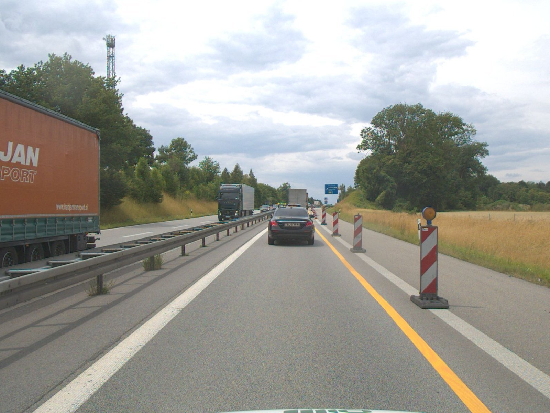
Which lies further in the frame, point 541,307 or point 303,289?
point 303,289

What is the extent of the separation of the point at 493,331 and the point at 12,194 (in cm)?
1045

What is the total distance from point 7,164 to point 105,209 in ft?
20.8

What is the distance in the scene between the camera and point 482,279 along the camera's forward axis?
456 inches

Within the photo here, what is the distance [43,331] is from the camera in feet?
24.4

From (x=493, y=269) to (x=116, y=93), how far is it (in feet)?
134

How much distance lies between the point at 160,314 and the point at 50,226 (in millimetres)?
7853

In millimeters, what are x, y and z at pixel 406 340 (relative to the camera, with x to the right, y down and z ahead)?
(1511, 1465, 6310)

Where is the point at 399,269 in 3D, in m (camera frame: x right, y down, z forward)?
(3.05, 1.48, 13.46)

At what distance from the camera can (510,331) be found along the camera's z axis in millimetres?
6751

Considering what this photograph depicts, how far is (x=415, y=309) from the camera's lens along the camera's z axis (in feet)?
27.6

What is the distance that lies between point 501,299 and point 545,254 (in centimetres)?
1329

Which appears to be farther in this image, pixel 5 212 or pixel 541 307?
pixel 5 212

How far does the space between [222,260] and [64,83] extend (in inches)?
1393

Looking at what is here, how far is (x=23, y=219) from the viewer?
42.5 feet

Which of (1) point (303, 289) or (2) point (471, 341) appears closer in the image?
(2) point (471, 341)

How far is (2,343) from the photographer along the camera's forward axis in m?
6.81

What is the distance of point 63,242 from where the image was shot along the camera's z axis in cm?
1568

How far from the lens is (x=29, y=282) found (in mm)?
6788

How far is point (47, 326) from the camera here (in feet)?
25.6

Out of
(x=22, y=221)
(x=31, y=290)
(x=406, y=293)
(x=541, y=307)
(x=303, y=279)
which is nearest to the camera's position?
(x=31, y=290)

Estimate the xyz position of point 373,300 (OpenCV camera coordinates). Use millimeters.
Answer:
(1592, 1459, 8963)

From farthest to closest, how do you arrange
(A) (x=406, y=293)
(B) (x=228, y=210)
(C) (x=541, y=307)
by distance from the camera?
(B) (x=228, y=210)
(A) (x=406, y=293)
(C) (x=541, y=307)
